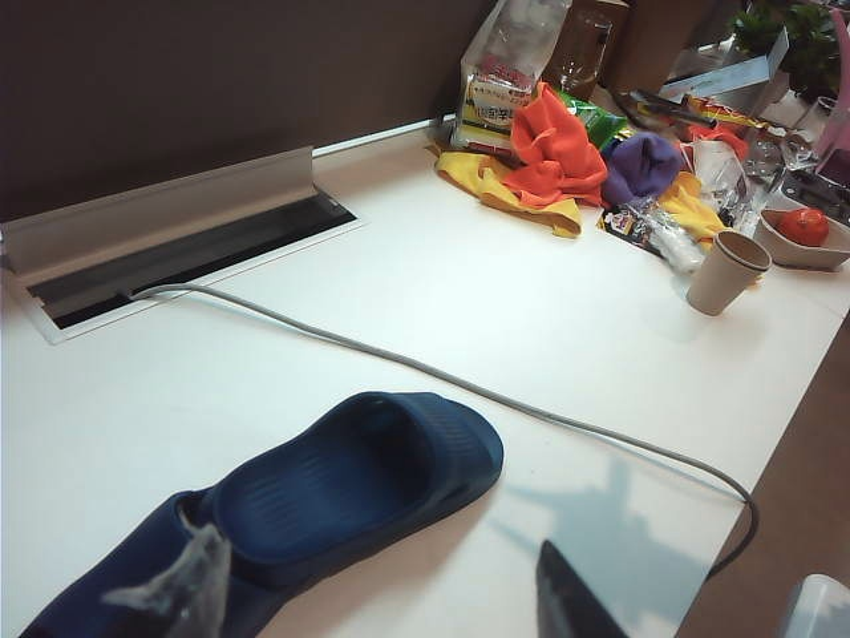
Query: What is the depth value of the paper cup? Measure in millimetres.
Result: 798 mm.
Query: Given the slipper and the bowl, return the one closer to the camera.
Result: The slipper.
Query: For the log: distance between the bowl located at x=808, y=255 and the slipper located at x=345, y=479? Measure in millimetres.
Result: 875 mm.
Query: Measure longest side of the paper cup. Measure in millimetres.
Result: 115 mm.
